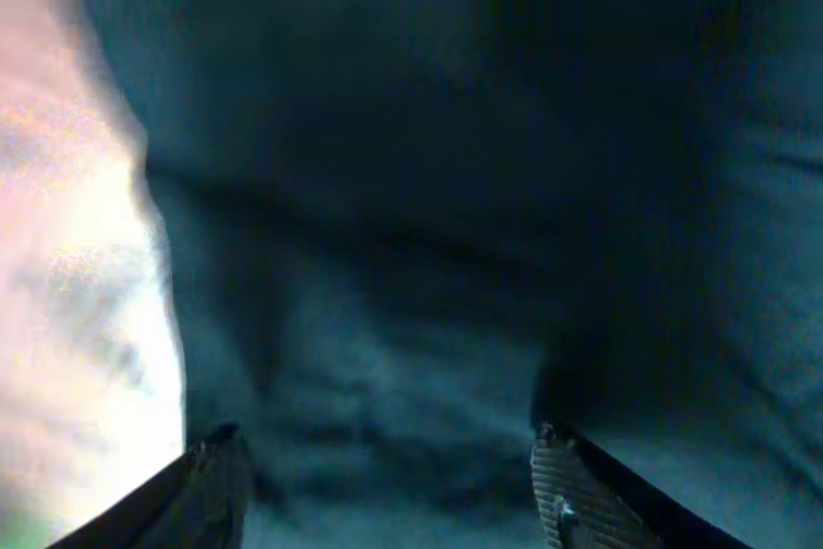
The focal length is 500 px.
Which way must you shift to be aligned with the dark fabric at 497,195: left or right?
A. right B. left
A.
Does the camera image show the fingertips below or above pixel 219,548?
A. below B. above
B.
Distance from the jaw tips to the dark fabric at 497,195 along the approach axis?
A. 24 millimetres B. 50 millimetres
A.
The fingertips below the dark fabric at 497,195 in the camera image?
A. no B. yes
B.
